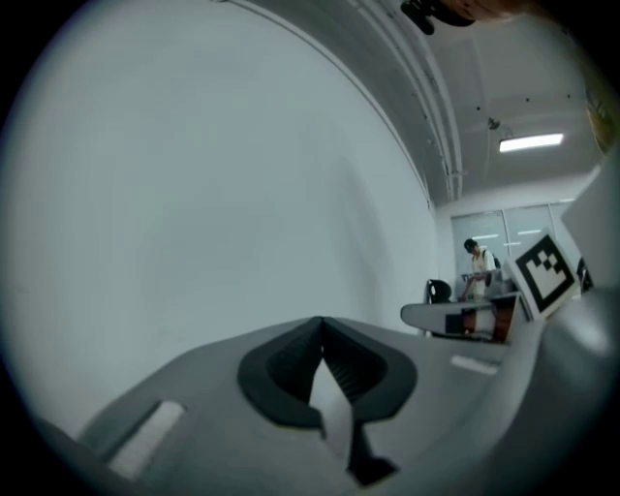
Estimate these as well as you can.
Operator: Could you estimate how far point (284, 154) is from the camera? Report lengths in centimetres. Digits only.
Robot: 23.7
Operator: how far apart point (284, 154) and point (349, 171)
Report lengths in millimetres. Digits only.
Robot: 206
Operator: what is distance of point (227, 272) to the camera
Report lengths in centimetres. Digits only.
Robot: 16.8
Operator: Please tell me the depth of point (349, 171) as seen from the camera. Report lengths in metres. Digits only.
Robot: 0.372
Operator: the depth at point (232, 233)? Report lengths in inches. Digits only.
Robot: 6.9
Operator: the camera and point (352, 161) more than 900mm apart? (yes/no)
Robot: No.
